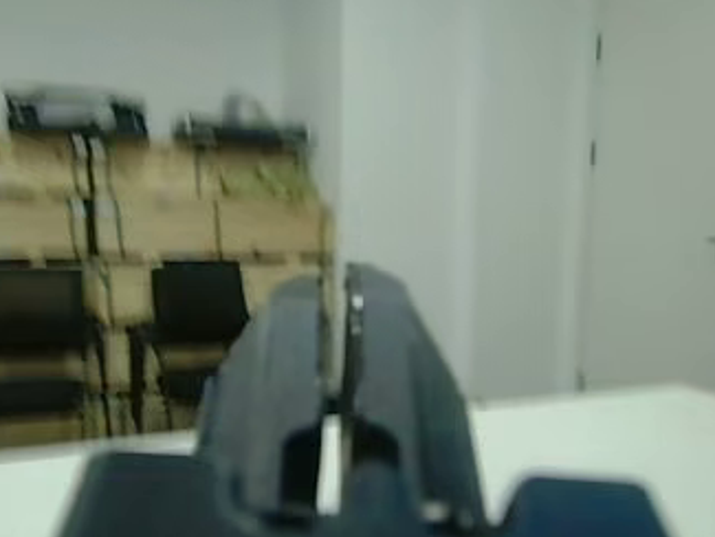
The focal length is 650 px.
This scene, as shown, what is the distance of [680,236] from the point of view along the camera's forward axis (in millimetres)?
2466

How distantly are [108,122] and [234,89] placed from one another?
2.327 ft

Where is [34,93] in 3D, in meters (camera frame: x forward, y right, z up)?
(2.440, -1.196, 0.643)

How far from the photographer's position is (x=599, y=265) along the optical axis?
282.9 cm

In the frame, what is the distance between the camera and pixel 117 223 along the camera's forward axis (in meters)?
2.593

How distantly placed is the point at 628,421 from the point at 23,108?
7.909ft

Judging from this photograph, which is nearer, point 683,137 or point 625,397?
point 625,397

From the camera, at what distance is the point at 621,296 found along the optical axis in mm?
2721

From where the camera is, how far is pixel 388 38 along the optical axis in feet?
8.654

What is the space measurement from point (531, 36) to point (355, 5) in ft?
2.499

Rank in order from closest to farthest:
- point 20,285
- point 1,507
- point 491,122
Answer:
1. point 1,507
2. point 20,285
3. point 491,122

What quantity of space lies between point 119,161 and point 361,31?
1.069 metres

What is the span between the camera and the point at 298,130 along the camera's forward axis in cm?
280.2

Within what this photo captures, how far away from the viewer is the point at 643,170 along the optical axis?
2.622 m

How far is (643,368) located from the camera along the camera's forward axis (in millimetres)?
2620

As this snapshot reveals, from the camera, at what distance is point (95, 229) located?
2.567 metres

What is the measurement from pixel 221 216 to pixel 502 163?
1.203 meters

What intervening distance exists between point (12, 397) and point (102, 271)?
70.4 centimetres

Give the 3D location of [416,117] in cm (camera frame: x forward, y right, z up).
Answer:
(270.1, 23.5, 59.7)

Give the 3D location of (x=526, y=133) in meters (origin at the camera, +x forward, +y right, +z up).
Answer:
(2.857, 0.712, 0.563)

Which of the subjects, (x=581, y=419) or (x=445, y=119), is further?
(x=445, y=119)

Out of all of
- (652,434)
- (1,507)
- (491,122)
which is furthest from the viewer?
(491,122)
